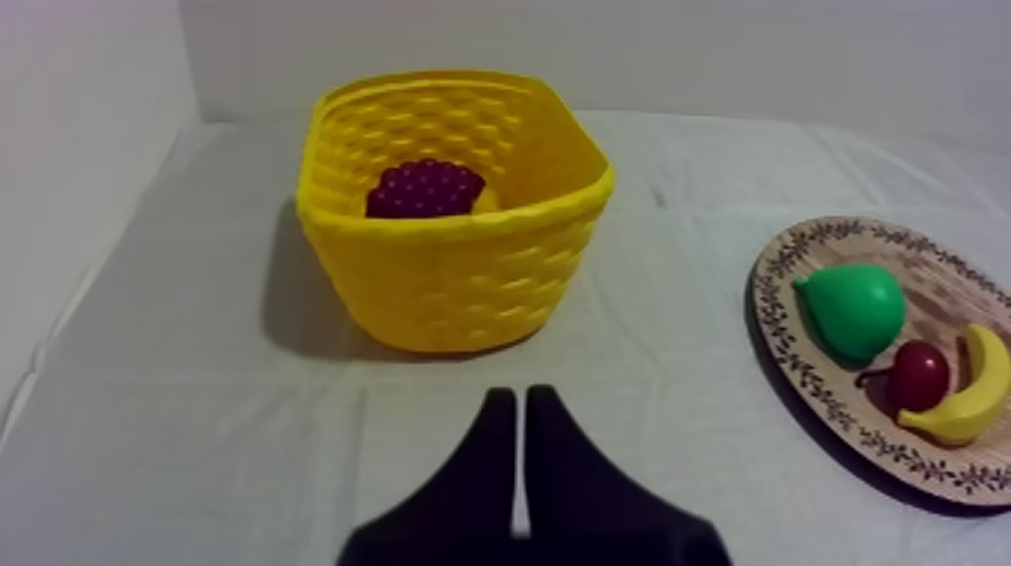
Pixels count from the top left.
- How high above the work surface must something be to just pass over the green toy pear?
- 5.9cm
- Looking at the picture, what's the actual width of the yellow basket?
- 17.2cm
